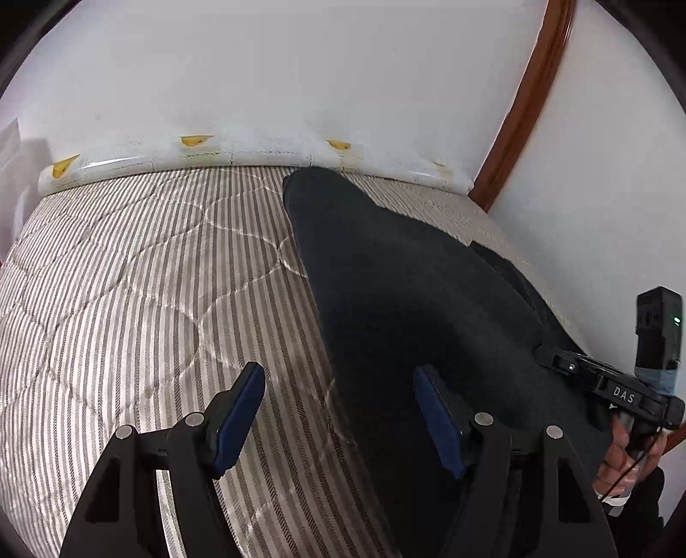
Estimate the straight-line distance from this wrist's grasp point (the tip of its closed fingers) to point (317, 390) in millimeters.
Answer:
52

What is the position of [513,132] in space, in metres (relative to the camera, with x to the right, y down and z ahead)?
(0.447, -0.419, 0.468)

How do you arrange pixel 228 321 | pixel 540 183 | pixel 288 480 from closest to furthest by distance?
pixel 288 480 < pixel 228 321 < pixel 540 183

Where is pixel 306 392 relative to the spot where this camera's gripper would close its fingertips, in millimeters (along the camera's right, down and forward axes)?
(-23, 31, 37)

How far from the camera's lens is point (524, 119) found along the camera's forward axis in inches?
17.08

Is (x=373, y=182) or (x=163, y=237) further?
(x=373, y=182)

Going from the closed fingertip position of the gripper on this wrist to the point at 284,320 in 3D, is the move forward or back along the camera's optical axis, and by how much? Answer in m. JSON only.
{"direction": "forward", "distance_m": 0.069}

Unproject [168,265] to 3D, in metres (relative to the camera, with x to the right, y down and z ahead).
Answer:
(-0.155, -0.027, 0.200)

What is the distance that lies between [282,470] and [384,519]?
74 mm

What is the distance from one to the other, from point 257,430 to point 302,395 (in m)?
0.039

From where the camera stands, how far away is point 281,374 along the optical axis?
17.0cm

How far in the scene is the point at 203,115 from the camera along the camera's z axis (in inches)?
12.00

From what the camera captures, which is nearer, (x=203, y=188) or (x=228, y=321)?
(x=228, y=321)

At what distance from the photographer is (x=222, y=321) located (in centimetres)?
18.2

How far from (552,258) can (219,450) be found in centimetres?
70.6

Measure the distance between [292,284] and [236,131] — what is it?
1.027ft

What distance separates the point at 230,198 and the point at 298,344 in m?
0.210

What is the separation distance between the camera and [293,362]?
0.586 ft

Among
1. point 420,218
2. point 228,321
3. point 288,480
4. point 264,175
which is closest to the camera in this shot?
point 288,480

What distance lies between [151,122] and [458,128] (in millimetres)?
621

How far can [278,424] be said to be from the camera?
0.484 ft

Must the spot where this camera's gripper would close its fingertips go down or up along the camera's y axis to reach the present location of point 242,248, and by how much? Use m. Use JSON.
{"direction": "up", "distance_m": 0.079}

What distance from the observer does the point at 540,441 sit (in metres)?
0.060

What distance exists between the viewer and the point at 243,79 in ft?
0.932

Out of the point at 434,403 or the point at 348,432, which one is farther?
the point at 348,432

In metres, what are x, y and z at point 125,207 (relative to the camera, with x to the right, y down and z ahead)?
(-0.268, -0.110, 0.232)

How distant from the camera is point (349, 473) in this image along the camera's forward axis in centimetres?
13.7
